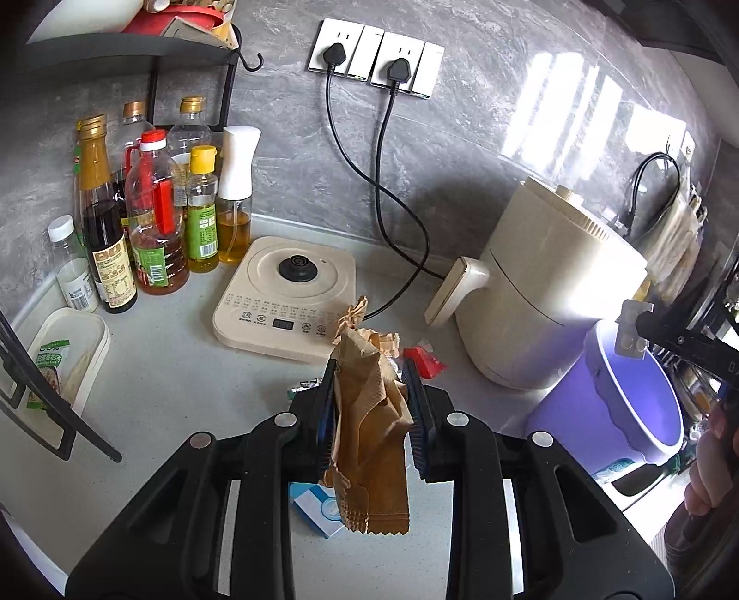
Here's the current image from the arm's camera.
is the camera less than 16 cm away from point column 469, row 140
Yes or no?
No.
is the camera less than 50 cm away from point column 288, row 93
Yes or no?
Yes.
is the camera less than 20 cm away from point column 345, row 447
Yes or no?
Yes.
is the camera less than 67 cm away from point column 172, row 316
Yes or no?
Yes.
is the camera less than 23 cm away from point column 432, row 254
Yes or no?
No.
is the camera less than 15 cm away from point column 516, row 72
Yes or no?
No.
